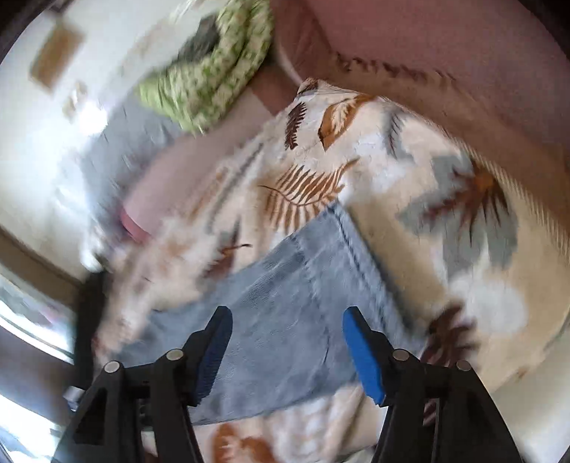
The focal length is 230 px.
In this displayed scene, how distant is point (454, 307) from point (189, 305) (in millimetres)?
353

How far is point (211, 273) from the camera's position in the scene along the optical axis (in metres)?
0.348

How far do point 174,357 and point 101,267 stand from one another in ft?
3.640

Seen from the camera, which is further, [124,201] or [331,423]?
[124,201]

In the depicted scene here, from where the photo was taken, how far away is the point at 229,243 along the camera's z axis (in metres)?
0.358

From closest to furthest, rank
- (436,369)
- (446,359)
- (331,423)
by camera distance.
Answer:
(436,369) < (446,359) < (331,423)

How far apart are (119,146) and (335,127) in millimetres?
728

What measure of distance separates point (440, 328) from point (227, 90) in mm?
650

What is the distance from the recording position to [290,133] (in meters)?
0.453

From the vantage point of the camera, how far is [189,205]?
63.5cm

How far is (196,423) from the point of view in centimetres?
19.7

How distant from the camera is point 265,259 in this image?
0.278 metres

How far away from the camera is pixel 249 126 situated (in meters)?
0.628

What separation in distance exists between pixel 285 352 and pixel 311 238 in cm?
11.9

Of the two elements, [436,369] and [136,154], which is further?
[136,154]

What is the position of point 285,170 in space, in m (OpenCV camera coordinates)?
(0.000, -0.103, 0.372)

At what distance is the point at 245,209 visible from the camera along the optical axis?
0.369 m

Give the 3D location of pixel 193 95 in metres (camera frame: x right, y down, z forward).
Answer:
(-0.229, -0.349, 0.470)

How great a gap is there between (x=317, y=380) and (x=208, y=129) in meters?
0.645

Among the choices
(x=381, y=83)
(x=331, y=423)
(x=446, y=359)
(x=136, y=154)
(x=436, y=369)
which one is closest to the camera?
(x=436, y=369)

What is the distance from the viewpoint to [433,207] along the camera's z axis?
0.171m

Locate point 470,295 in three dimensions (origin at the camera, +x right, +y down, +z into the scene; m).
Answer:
(0.140, 0.045, 0.124)
